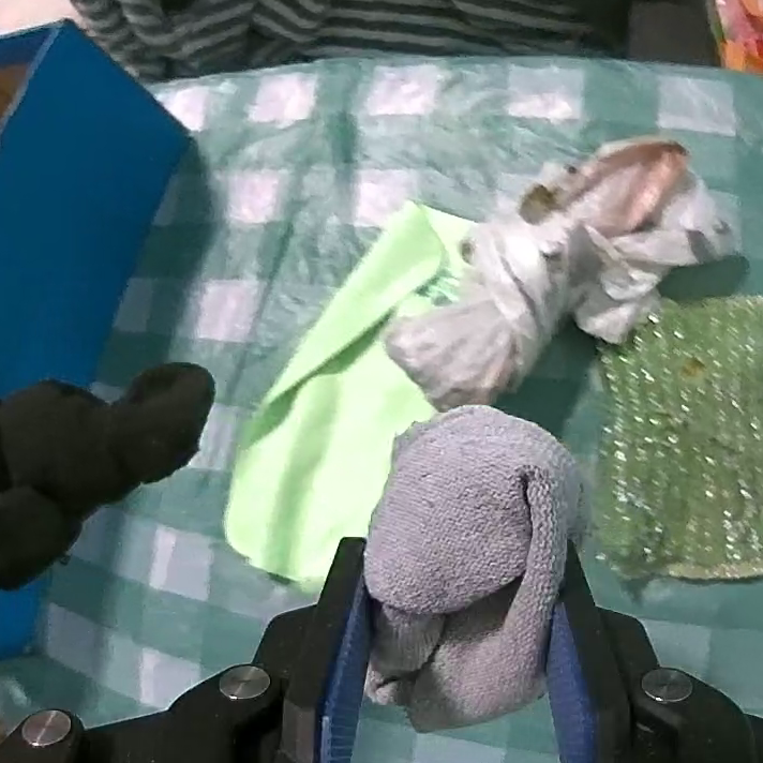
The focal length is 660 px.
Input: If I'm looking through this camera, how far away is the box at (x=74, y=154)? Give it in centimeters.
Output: 25.3 centimeters
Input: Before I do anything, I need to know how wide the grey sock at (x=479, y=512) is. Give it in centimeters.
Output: 3.2 centimeters
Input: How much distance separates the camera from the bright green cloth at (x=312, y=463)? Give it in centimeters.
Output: 26.9 centimeters
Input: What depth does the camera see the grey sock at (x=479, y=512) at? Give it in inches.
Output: 4.0 inches
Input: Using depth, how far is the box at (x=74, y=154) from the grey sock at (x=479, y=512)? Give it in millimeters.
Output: 267 millimeters
